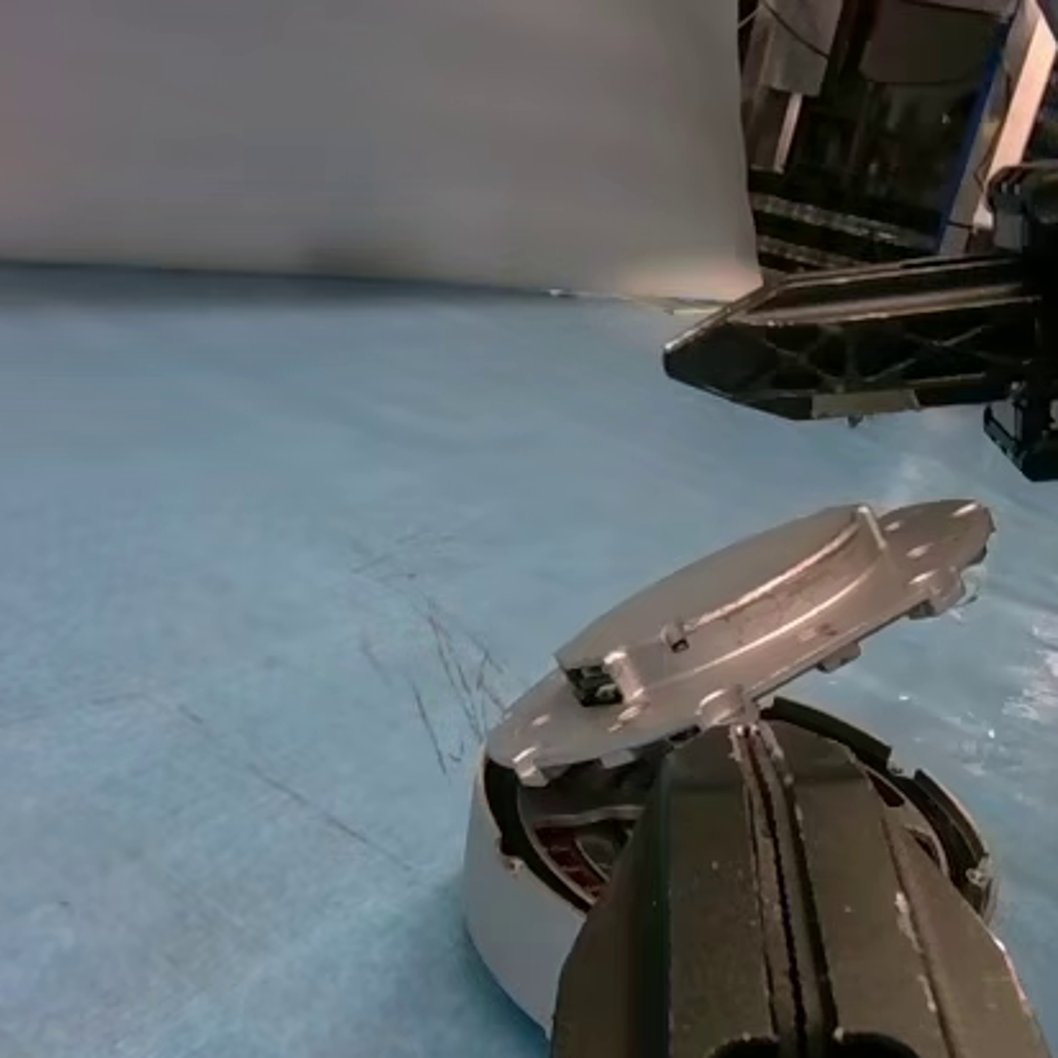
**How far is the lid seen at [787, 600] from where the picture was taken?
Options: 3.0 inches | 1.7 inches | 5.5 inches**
5.5 inches

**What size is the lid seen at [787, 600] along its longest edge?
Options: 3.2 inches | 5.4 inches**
3.2 inches

